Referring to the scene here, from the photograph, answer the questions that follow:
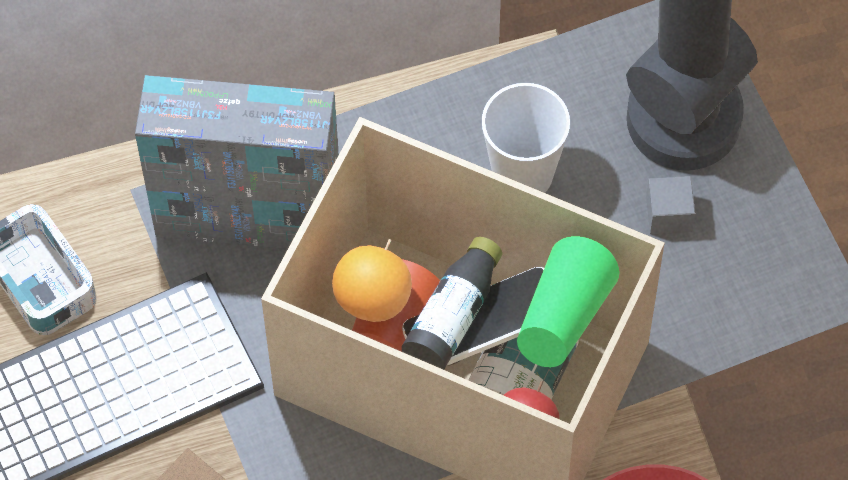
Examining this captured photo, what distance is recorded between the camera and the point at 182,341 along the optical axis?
2.773 metres

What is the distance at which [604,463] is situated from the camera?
273.5 centimetres

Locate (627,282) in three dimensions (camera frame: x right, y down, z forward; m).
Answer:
(0.187, 0.039, 2.680)

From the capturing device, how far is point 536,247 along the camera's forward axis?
8.867 feet

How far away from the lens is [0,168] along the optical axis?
3.290 m

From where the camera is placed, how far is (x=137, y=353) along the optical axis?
2768 millimetres

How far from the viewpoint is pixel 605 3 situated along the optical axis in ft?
11.970

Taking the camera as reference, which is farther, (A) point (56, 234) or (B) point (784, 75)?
(B) point (784, 75)

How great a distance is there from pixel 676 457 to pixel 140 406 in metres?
0.505

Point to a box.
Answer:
(233,158)

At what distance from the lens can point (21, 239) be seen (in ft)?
9.305

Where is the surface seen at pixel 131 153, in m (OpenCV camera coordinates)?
(-0.288, -0.085, 2.880)

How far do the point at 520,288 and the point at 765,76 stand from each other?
1.035 meters

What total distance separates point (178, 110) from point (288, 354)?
24.3 cm

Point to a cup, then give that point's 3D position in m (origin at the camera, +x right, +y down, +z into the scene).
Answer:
(566, 299), at (0.125, 0.052, 2.555)

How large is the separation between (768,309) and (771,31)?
0.895 metres

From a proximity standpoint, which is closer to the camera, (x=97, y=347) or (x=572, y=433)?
(x=572, y=433)

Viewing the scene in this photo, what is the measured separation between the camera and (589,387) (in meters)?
2.530

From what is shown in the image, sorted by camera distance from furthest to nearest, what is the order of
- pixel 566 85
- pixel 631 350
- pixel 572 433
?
pixel 566 85 → pixel 631 350 → pixel 572 433
